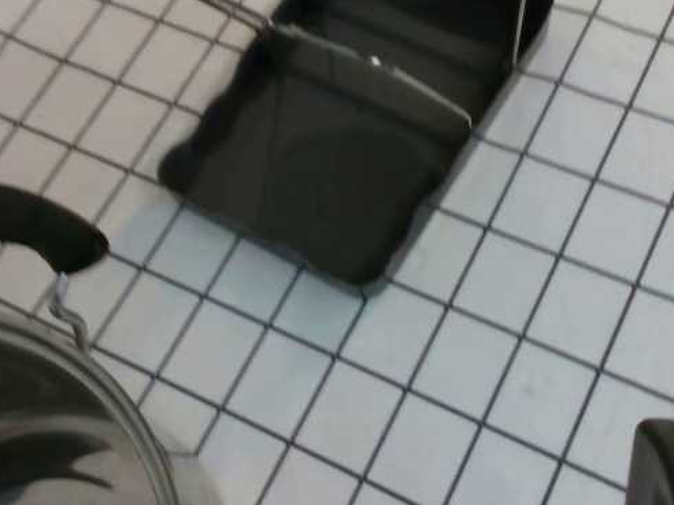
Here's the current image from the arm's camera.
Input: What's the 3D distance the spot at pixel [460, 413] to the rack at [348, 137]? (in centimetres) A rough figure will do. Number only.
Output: 17
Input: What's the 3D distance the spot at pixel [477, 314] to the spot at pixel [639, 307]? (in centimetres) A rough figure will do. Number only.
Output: 8
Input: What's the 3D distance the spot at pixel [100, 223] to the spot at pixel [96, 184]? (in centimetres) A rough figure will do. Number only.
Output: 3
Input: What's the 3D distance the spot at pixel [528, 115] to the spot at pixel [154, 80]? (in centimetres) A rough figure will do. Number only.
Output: 22
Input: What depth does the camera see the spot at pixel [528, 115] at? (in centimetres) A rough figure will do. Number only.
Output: 46
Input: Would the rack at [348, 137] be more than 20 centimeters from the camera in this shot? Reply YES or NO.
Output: YES
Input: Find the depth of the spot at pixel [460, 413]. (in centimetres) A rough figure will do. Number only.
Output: 40
